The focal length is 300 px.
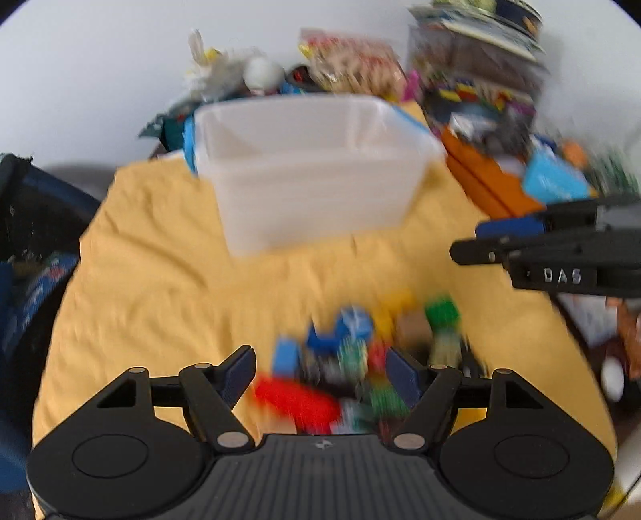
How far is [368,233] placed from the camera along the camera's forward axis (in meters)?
0.378

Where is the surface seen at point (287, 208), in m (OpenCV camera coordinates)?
(-0.034, -0.079, 0.301)

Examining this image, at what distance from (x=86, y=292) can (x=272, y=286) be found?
231 millimetres

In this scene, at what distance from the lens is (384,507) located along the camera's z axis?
0.041 meters

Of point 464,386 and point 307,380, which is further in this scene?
point 307,380

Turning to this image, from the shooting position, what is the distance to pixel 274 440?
2.38 inches

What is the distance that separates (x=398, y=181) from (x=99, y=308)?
36.9 centimetres

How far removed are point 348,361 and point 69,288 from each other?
0.349 metres

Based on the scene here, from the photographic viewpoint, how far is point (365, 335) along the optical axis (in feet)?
0.901

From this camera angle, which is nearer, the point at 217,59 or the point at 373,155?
the point at 373,155

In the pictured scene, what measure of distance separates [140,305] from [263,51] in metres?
0.666

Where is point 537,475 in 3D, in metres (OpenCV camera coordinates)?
(0.045, 0.040, 0.040)

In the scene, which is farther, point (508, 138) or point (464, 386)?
point (508, 138)

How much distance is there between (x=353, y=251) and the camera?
13.63 inches

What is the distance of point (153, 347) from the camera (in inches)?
9.85

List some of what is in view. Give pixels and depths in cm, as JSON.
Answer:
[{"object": "translucent white bin", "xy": [313, 192], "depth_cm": 29.1}, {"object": "yellow cloth", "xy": [160, 280], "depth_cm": 29.8}]

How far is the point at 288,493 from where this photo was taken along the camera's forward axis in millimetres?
45

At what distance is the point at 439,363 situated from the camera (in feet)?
0.777
